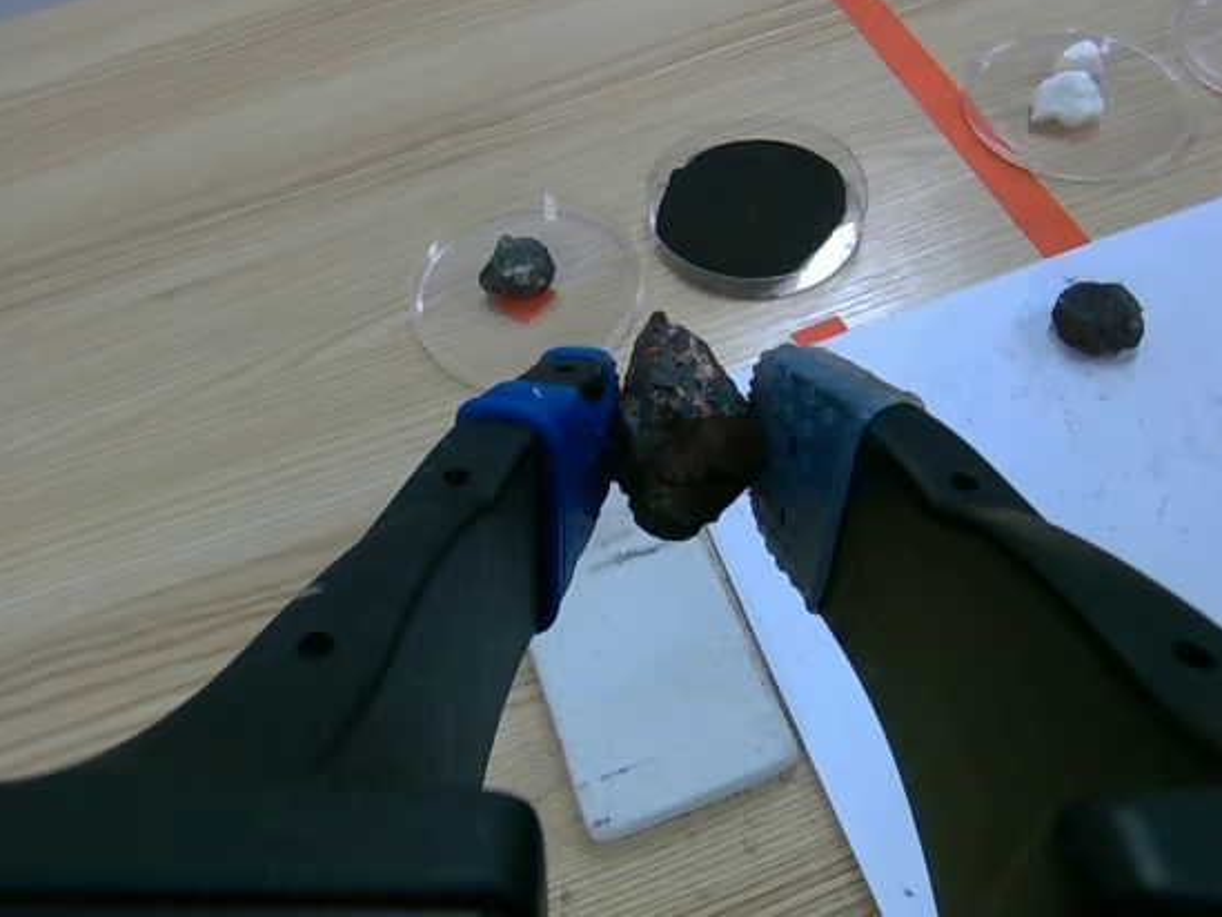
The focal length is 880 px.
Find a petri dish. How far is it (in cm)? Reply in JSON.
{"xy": [1142, 132], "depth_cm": 35.7}
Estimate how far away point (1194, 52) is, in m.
0.377
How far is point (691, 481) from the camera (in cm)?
13.7
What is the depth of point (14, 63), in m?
0.482
